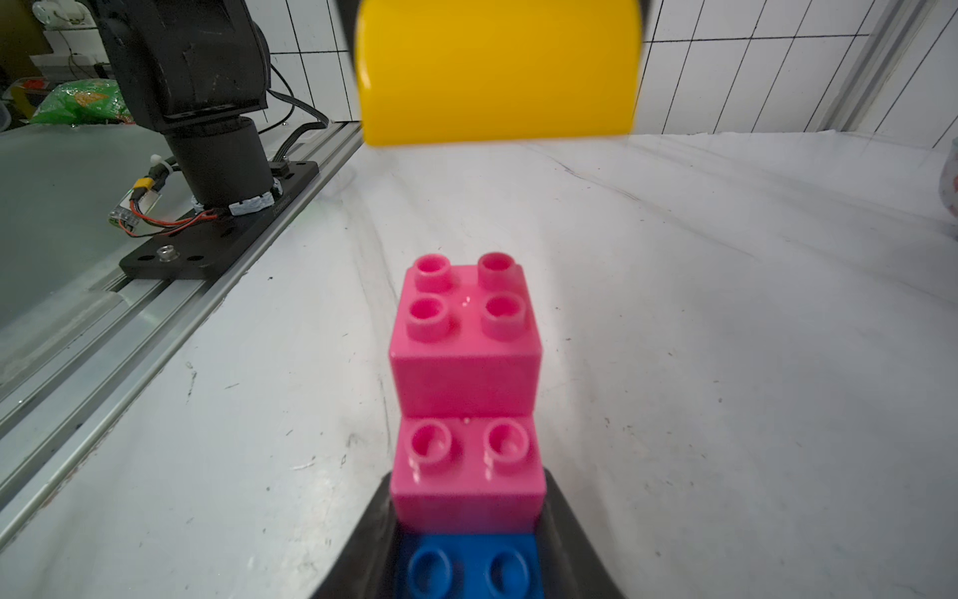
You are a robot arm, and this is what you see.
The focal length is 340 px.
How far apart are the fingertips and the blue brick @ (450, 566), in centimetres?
about 2.6 cm
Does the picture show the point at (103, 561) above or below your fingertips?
below
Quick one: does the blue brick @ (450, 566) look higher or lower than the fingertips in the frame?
lower
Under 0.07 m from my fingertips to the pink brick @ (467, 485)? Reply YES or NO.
YES
